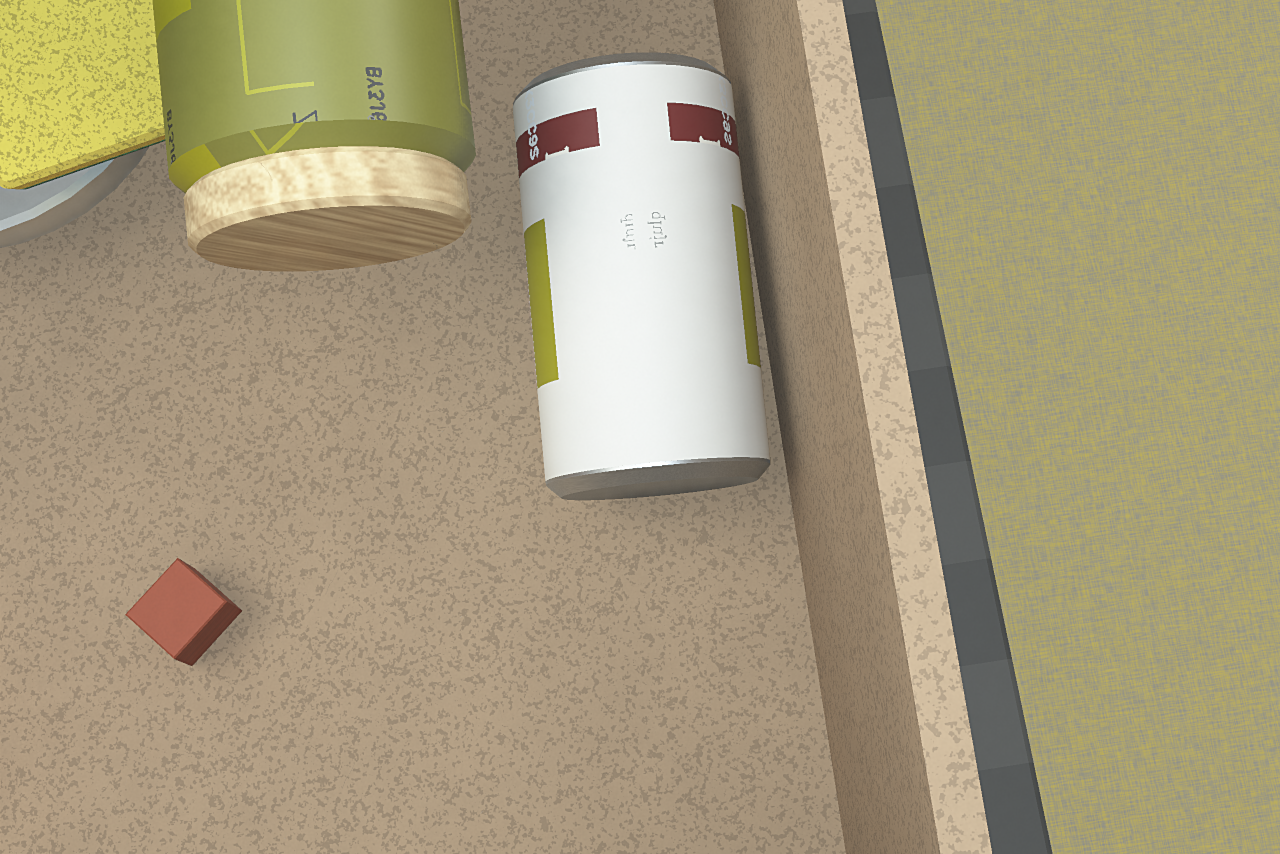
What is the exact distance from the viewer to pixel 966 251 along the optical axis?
1.479 metres

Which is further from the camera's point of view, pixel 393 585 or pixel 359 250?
pixel 393 585

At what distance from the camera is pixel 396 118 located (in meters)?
0.412

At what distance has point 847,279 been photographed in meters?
0.366

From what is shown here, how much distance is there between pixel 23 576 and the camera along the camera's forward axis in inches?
20.46

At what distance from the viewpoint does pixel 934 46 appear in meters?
1.527

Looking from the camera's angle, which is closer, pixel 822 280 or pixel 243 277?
pixel 822 280

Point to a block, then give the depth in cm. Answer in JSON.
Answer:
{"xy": [183, 612], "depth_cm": 49.6}

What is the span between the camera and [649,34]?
0.563 m

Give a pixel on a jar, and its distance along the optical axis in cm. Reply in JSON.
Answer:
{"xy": [316, 129], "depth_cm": 40.6}

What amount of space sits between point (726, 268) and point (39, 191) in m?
0.231

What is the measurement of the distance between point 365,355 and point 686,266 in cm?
12.3

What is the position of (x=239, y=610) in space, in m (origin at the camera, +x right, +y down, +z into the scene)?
(-0.122, 0.056, 0.513)

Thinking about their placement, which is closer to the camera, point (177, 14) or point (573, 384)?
point (177, 14)

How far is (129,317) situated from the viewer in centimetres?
54.0

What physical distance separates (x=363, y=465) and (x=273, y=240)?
112 mm

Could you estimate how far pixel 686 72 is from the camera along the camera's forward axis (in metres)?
0.478

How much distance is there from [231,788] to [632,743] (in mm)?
121

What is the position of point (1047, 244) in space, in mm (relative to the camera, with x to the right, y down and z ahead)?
(358, -160, 1480)
